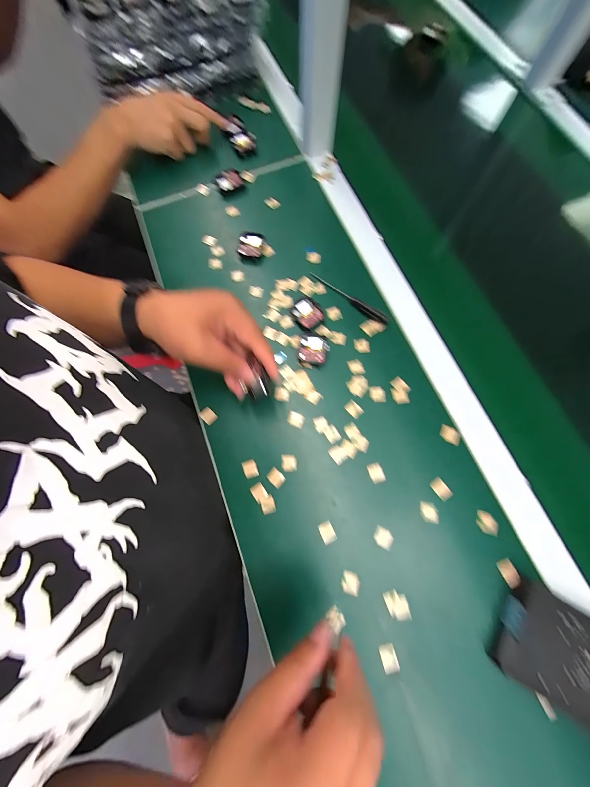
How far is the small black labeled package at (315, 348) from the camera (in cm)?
35.1
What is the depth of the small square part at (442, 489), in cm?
30.4
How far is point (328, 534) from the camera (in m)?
0.29
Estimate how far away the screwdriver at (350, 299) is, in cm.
37.0
